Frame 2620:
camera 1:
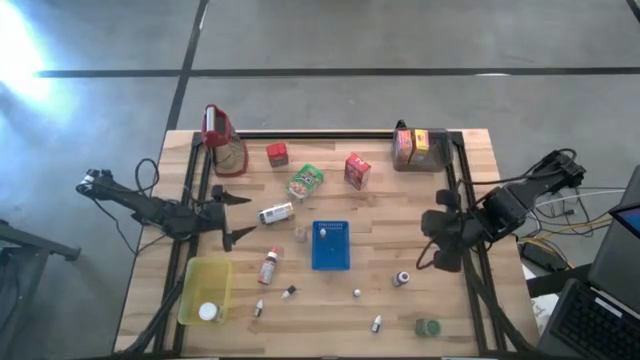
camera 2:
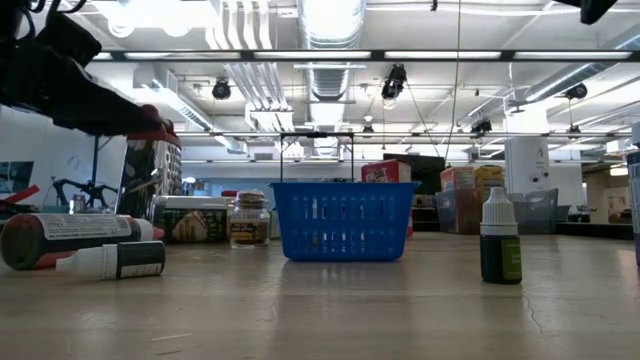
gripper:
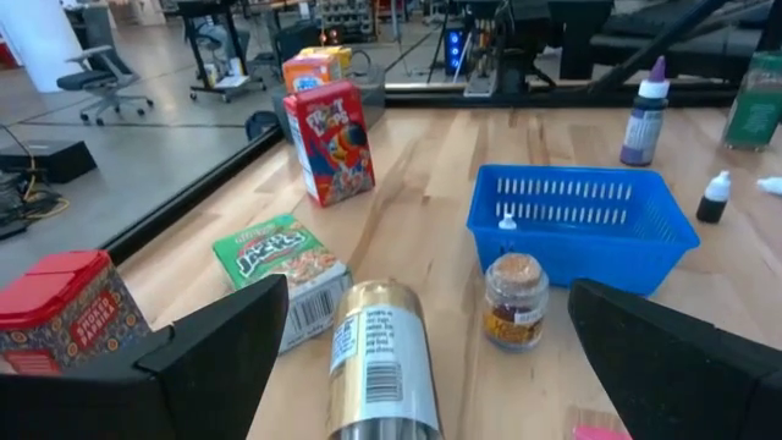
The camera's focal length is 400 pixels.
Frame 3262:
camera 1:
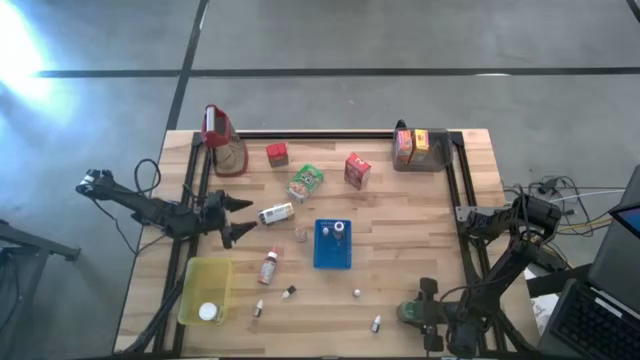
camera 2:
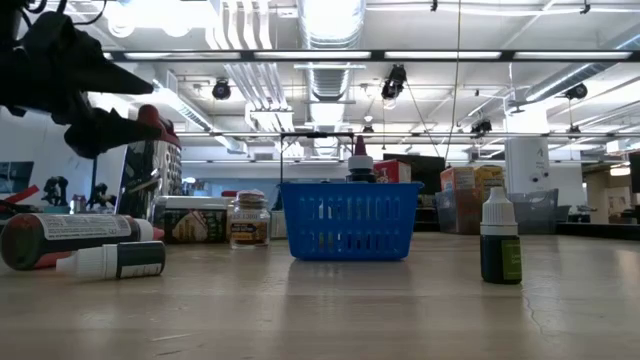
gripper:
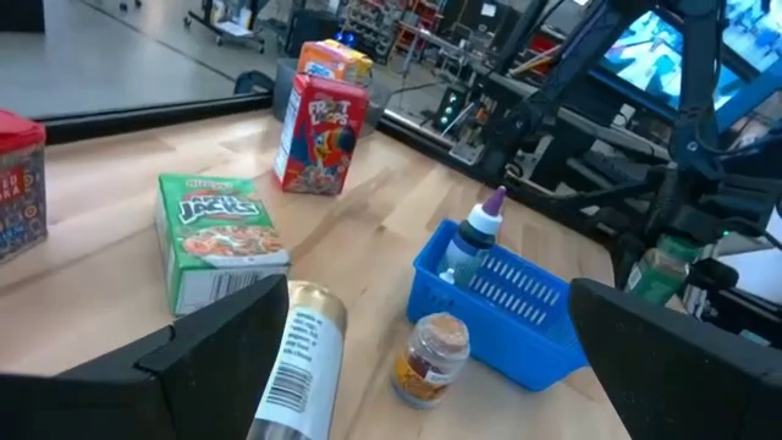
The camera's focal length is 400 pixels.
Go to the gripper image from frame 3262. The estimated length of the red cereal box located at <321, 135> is 147 millimetres.
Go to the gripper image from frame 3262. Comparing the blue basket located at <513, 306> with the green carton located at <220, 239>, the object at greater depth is the blue basket.
